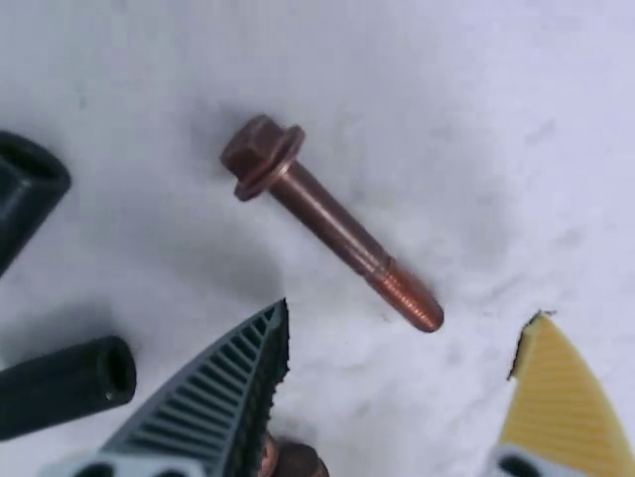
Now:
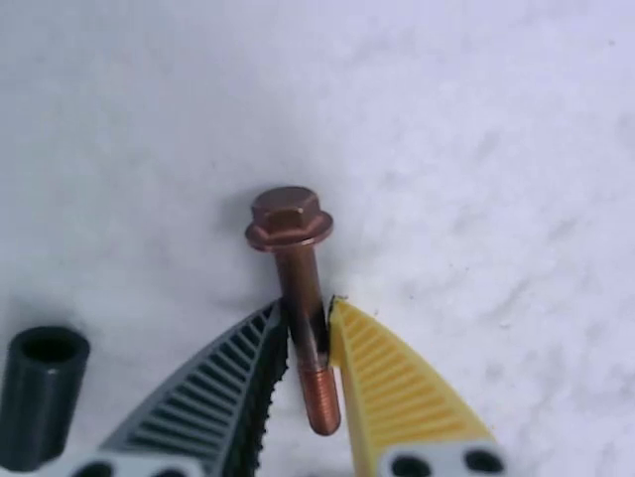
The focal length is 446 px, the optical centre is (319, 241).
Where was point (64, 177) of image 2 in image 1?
out of view
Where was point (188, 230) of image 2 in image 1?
[218, 78]
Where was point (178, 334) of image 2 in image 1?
[162, 190]
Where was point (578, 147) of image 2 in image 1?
[604, 147]
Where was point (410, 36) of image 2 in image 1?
out of view
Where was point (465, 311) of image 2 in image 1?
[449, 268]
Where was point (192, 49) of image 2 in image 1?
out of view
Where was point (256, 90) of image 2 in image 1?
out of view
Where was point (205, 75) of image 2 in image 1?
out of view
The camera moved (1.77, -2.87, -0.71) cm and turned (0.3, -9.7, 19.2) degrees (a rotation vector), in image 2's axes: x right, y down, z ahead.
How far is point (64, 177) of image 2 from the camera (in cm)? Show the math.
In image 1: out of view, so can't triangulate
Depth ≈ 11.4 cm
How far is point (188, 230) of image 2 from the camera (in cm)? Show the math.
In image 1: (218, 78)
Lens distortion: small
With the camera's turn undone = (218, 78) rotated by (-0.3, 9.7, -19.2) degrees = (248, 114)
Shift in y = 114 - 230 = -116 px
Pixels from centre = 114 - 241 = -127 px
Depth = (focal length · move down - pixels from centre · move ahead) / shift = (446 · (-2.87) - (-127) · (-0.71)) / (-116) = (-1280.02 - 90.17) / (-116) = -1370.19 / (-116) = 11.8 cm
